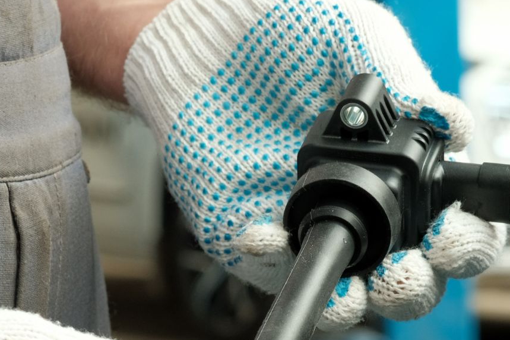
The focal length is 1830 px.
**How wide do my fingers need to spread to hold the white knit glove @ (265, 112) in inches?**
roughly 4.7 inches

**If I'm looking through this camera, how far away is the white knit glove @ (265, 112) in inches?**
roughly 31.0 inches

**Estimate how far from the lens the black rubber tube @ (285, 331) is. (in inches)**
roughly 24.9 inches

